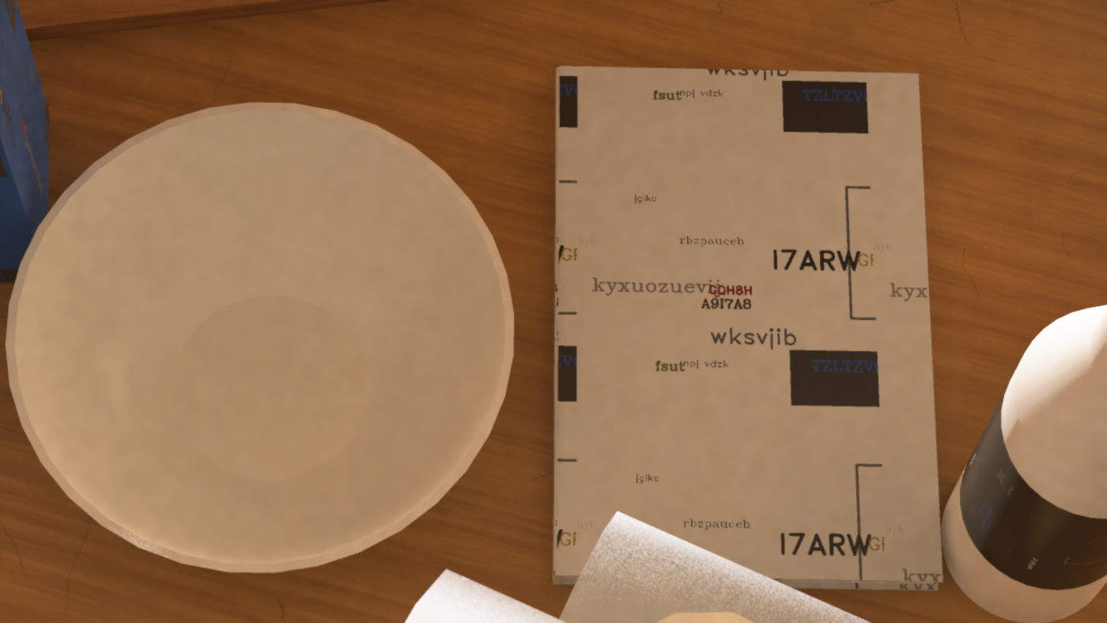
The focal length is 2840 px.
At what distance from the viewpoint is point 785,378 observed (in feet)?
3.237

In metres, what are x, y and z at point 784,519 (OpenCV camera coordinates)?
(0.079, 0.071, 0.967)

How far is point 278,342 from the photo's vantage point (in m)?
0.992

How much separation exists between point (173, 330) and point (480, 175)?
0.408 feet

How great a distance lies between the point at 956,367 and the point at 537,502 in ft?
0.514

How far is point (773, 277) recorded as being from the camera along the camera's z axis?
1.001m

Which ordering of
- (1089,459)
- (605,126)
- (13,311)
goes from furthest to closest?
(605,126) → (13,311) → (1089,459)

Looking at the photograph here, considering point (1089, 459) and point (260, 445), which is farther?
point (260, 445)

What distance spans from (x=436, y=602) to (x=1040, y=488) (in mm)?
423

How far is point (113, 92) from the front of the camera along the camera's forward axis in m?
1.031

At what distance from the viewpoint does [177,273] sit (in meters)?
0.993

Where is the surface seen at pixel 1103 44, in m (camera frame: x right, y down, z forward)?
(0.204, -0.099, 1.053)

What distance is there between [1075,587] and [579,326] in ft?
0.633

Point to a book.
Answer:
[746,321]

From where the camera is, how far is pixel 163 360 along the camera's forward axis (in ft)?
3.239

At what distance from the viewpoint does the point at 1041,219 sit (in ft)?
3.363

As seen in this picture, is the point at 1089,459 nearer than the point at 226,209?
Yes

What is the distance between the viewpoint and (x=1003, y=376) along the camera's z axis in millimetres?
1002
